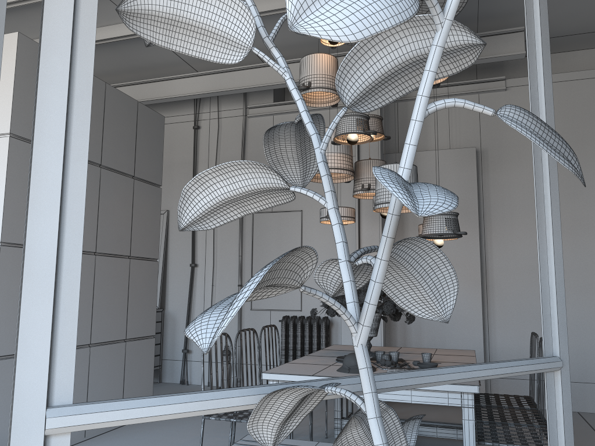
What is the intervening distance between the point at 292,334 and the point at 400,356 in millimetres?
2652

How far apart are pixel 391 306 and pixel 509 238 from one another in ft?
9.61

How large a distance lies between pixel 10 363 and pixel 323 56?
3.30 m

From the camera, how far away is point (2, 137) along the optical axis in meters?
3.87

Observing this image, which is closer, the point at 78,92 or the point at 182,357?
the point at 78,92

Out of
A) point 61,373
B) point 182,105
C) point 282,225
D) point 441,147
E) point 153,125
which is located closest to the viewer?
point 61,373

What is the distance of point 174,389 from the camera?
22.1 ft

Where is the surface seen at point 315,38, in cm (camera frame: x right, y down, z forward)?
(22, -224, 626)

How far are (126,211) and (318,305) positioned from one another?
2759 mm

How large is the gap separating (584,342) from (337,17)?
6.43m

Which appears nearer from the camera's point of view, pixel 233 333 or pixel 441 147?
pixel 441 147

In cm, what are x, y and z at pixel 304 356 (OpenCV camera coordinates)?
(5, 100, 386)

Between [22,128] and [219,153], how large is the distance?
11.8 ft

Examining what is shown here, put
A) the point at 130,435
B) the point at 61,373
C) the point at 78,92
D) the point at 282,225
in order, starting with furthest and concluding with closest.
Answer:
the point at 282,225 → the point at 130,435 → the point at 78,92 → the point at 61,373

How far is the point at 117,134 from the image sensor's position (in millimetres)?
5051

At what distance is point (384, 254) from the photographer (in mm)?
367

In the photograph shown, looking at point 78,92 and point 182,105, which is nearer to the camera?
point 78,92

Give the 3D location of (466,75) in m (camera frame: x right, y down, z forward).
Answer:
(2.27, -1.98, 6.90)

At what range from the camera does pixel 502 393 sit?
231 inches

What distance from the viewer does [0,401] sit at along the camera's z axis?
3698mm

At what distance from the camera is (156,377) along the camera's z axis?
726 cm

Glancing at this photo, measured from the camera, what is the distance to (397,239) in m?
6.29

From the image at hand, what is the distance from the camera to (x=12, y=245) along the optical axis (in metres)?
3.86
